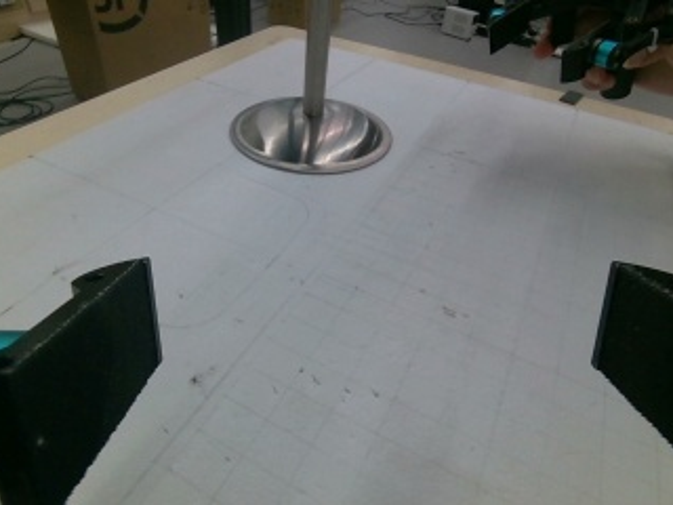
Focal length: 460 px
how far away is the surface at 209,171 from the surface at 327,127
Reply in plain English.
About 11.9 centimetres, straight-line.
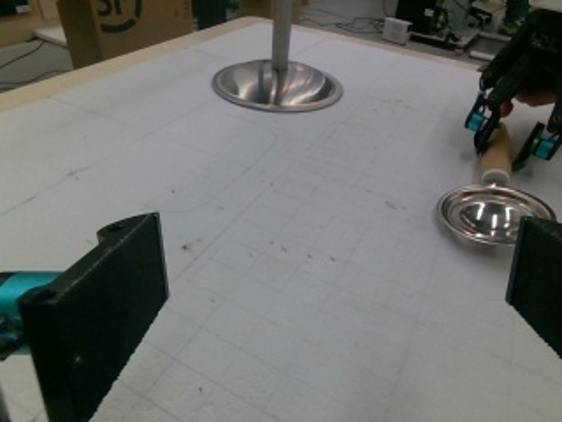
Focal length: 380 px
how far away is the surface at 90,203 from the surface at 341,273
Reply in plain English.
About 17.2 centimetres, straight-line.
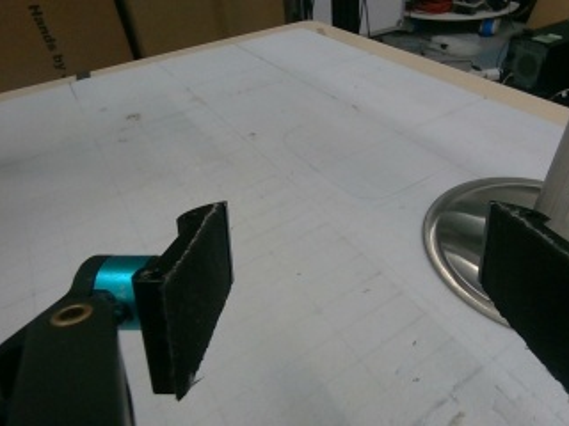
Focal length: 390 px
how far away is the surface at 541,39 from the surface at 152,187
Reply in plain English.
About 158.3 centimetres, straight-line.
